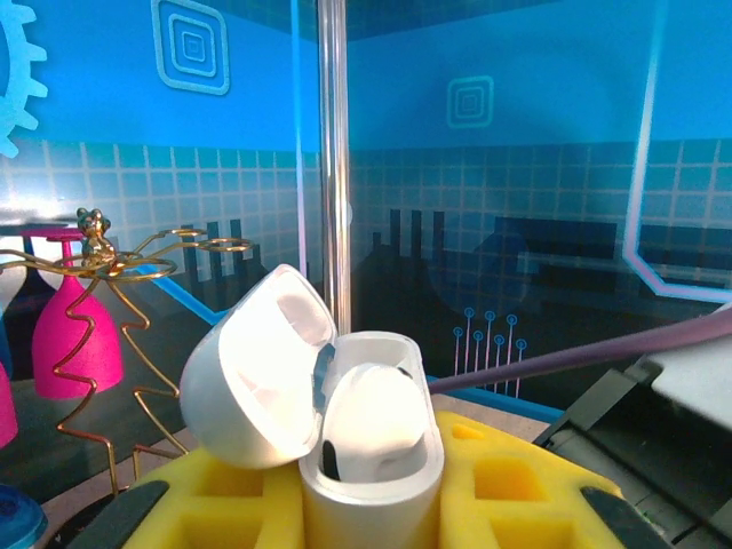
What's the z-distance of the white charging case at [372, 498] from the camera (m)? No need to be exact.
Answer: 0.06
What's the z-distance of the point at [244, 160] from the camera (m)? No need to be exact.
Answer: 0.69
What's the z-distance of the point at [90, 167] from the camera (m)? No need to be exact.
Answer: 0.51
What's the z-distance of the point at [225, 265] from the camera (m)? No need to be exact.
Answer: 0.69
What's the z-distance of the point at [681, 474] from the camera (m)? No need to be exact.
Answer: 0.12
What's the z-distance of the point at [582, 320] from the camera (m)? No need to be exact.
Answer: 0.67
